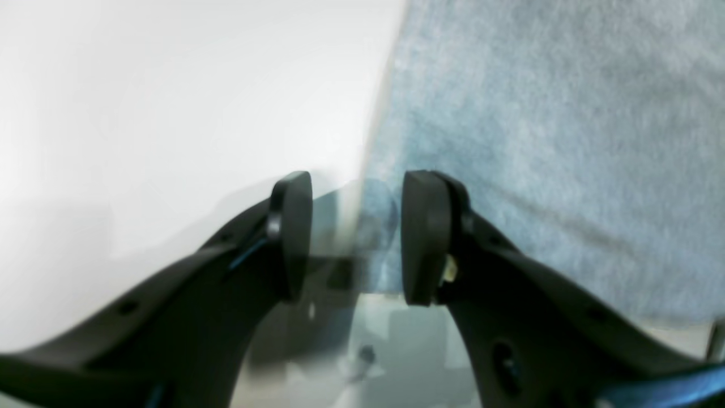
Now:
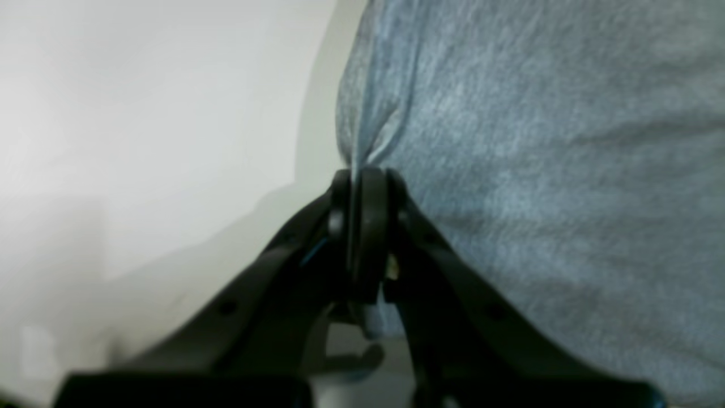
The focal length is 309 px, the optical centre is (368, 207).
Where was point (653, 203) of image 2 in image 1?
hidden
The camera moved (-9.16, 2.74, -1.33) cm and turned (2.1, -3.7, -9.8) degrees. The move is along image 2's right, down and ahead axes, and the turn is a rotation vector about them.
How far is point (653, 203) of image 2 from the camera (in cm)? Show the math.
Match in image 1: hidden, so can't triangulate
Depth by eye ≈ 14.9 cm
